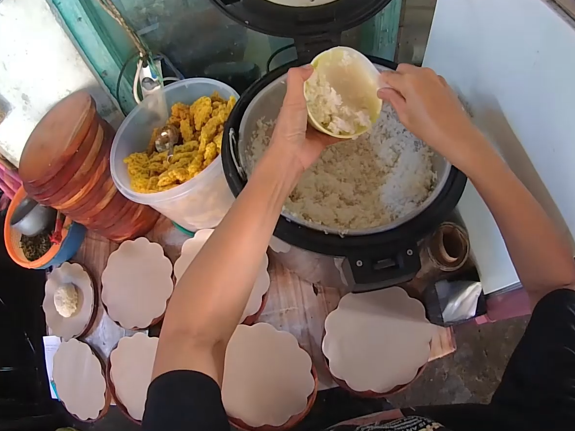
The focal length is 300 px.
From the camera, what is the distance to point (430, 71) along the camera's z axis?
0.26 meters

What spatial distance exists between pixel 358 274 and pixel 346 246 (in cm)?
3.8

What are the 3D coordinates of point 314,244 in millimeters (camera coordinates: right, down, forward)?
(33, 34, 357)

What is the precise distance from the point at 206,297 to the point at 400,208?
340mm

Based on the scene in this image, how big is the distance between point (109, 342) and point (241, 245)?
26.58 inches

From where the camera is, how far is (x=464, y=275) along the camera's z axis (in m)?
0.54

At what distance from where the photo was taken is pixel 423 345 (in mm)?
561

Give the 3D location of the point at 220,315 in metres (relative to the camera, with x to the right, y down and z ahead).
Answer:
(-0.065, 0.096, 0.273)

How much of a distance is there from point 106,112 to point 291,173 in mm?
615

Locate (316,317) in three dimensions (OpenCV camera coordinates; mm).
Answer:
(64, 231, 647)

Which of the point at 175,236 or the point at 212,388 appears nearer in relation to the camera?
the point at 212,388

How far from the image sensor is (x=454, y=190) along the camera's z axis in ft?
1.20

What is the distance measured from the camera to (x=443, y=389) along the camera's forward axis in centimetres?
112.4

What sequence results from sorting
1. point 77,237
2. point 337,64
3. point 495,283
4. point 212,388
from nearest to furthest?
point 337,64 < point 495,283 < point 212,388 < point 77,237

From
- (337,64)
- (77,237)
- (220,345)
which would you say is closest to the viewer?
(220,345)

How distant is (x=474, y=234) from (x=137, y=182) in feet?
2.26

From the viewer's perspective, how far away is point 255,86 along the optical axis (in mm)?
476

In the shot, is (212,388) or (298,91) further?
(212,388)

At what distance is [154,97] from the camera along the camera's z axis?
2.080 ft

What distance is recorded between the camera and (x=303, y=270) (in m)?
0.62

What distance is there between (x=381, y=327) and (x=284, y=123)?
486mm

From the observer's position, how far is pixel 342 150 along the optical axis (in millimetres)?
605
